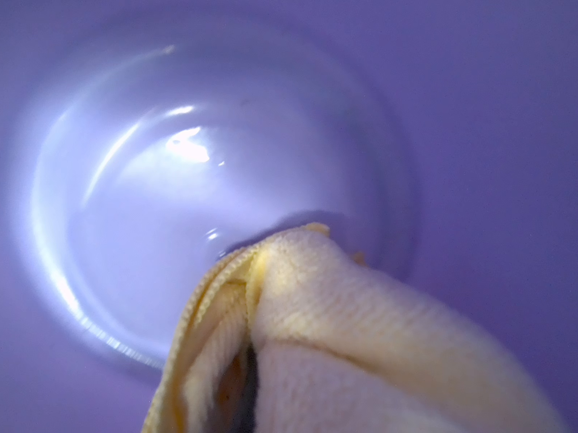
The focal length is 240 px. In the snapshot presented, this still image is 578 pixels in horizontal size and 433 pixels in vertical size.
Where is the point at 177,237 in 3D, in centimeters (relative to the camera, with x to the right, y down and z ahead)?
(-4.7, 0.8, 10.0)

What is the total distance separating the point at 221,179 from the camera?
3.87 inches

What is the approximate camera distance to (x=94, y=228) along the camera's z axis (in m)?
0.097

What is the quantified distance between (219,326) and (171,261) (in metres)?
0.037

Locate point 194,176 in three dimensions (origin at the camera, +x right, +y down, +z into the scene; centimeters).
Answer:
(-3.9, -1.5, 9.7)

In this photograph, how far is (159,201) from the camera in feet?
0.317

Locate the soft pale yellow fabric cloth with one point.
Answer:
[316, 300]

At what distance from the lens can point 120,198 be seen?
9.5 cm

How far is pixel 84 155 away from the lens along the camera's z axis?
9.2cm

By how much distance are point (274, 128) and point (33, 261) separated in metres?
0.115

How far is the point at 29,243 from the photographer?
9.3 cm

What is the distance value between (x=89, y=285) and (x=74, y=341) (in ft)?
0.090

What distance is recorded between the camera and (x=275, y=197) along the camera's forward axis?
0.101 metres

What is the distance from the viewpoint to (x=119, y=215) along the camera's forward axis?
0.096 metres

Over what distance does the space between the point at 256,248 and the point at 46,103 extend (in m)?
0.098
